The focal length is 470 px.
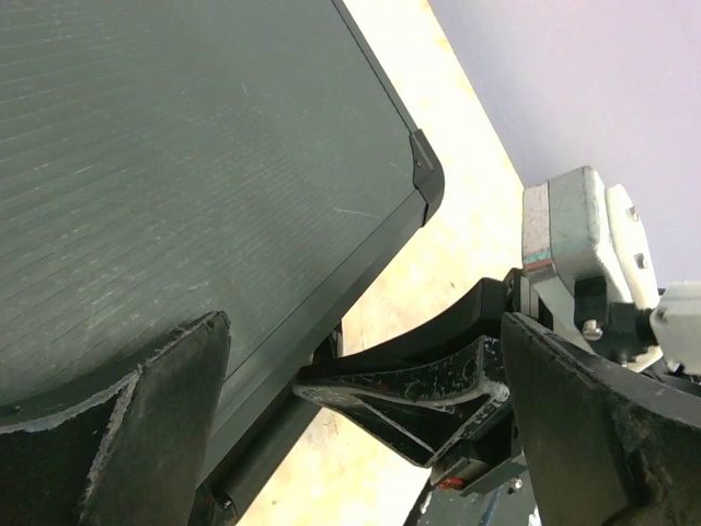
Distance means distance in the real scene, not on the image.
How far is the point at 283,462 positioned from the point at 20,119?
0.209m

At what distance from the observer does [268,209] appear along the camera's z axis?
0.183 meters

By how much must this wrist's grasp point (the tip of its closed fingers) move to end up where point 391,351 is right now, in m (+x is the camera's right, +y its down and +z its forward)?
(0.015, 0.022, 0.073)

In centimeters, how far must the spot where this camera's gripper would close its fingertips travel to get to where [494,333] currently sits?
6.6

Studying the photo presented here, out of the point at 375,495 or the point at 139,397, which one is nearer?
the point at 139,397

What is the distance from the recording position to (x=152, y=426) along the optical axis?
9.7 centimetres

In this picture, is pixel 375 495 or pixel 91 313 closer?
pixel 91 313

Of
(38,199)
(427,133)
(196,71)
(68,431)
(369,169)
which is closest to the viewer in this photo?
(68,431)

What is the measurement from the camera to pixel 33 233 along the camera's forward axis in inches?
5.00

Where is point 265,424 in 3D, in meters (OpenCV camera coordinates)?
(-0.044, 0.084, 0.247)

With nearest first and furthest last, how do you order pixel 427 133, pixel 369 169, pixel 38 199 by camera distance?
pixel 38 199 < pixel 369 169 < pixel 427 133

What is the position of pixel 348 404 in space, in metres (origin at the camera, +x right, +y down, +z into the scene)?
(-0.001, 0.072, 0.241)

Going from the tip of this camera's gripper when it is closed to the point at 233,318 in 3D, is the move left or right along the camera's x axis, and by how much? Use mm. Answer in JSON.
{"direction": "left", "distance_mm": 43}

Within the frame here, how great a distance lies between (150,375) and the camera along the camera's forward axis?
0.096 m

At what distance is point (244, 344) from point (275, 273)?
0.030m

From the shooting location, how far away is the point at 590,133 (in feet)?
2.163

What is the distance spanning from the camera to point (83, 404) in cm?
7.8

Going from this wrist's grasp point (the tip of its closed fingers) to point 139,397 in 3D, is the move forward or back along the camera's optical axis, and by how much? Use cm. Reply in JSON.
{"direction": "back", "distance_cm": 5.7}

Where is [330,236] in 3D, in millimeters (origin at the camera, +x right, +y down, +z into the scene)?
(-8, -11, 201)

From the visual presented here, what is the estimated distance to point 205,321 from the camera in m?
0.133

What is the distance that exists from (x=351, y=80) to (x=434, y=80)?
12.33 inches

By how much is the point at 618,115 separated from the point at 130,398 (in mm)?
714

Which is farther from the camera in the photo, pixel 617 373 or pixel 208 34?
pixel 208 34

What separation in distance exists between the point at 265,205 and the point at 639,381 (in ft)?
0.448

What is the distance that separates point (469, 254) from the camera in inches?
18.63

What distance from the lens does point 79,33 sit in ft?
0.498

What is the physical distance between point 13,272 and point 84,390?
5.5cm
